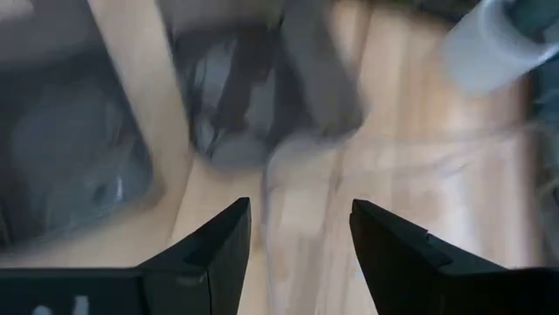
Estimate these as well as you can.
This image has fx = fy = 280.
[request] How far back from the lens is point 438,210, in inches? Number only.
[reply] 11.8
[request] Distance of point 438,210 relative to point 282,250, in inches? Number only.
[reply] 6.8
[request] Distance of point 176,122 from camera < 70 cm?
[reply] yes
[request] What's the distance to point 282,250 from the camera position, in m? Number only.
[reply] 0.260
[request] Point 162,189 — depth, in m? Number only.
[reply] 0.256
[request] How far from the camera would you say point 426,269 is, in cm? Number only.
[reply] 6.2
